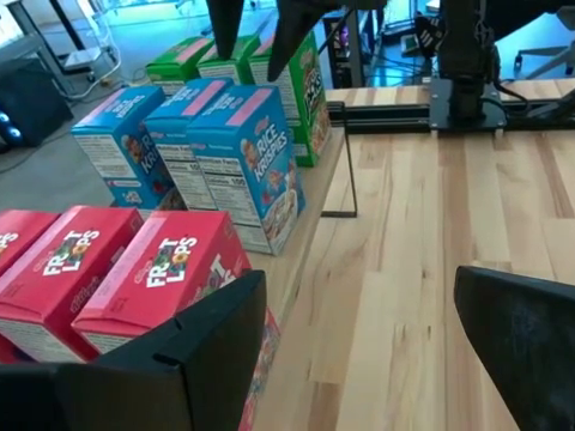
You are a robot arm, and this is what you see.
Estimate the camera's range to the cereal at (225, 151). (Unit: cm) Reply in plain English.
The cereal at (225, 151) has a depth from the camera of 27.4 cm.

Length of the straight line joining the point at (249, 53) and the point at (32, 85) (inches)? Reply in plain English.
Between the point at (249, 53) and the point at (32, 85), the distance is 127.7 in.

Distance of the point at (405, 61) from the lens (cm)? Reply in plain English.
The point at (405, 61) lies at roughly 275.8 cm from the camera.

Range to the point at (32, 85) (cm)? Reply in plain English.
Along the camera's viewing axis, the point at (32, 85) is 296.8 cm out.

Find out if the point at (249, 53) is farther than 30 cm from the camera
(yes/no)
Yes.

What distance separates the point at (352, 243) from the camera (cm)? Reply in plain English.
The estimated depth of the point at (352, 243) from the camera is 52.7 cm.

